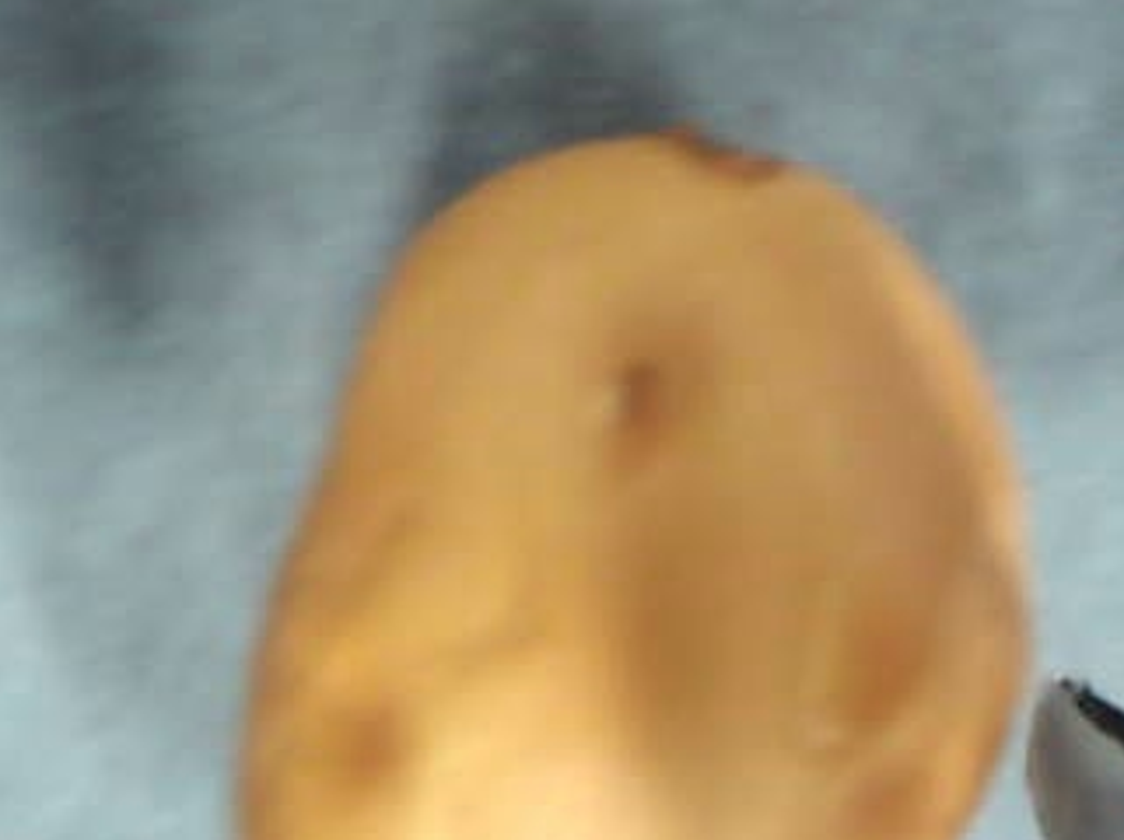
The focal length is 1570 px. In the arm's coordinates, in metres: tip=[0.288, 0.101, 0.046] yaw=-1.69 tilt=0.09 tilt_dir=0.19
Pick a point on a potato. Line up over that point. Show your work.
Potato: at (649, 645)
Where the gripper would land: (517, 713)
Offset right in the image ≈ 0.010 m
Offset up in the image ≈ 0.012 m
Image right, in the arm's axes = (cos(yaw), sin(yaw)) = (cos(-1.69), sin(-1.69)) = (-0.119, -0.993)
Image up, in the arm's axes = (-sin(yaw), cos(yaw)) = (0.993, -0.119)
Move = offset right * image right + offset up * image up = 0.010 * (-0.119, -0.993) + 0.012 * (0.993, -0.119) = (0.011, -0.011) m
Goal = tip + move = (0.288, 0.101) + (0.011, -0.011) = (0.299, 0.090) m
Length of the move = sqrt(0.011^2 + (-0.011)^2) = 0.016 m
Lined up already (within 0.02 m)? 0.016 < 0.02, so yes
